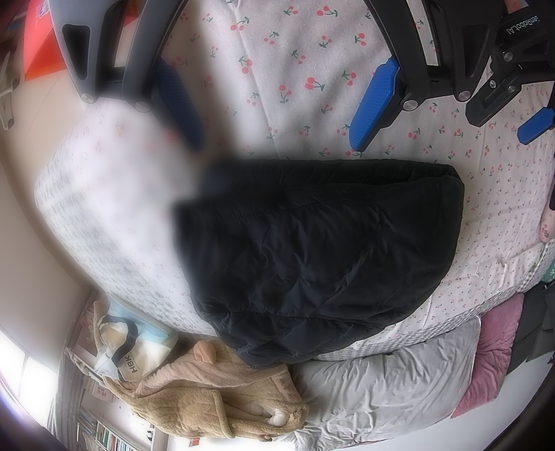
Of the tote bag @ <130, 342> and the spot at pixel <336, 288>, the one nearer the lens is the spot at pixel <336, 288>.
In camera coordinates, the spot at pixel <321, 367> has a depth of seventy-three centimetres.
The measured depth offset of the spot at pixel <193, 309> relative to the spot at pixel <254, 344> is nineteen centimetres.
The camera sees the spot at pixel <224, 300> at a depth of twenty centimetres.
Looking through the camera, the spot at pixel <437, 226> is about nineteen centimetres away.
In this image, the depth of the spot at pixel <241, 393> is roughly sixty-one centimetres.
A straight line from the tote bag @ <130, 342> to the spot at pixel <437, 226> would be eighty-six centimetres long.
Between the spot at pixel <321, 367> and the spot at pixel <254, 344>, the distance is seventy-three centimetres.
